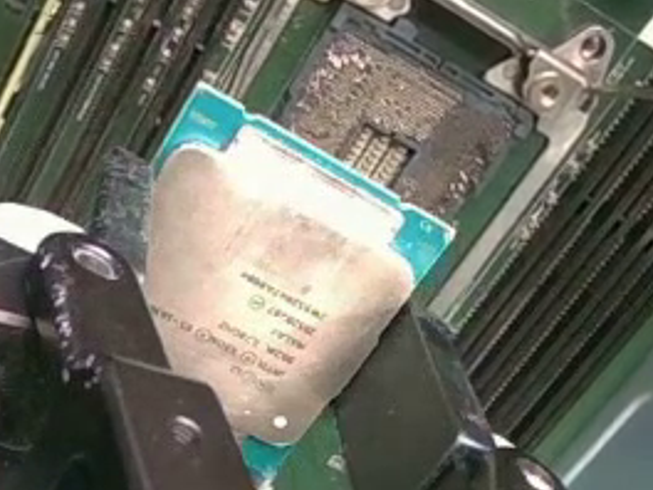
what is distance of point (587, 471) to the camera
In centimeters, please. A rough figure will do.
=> 26 cm
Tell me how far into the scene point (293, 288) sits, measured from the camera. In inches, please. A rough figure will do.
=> 6 in
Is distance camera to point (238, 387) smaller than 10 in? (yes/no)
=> yes
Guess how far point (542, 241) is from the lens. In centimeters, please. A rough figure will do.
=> 24 cm
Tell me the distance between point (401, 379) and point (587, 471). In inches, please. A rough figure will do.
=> 6 in
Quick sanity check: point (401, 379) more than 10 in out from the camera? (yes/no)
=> no
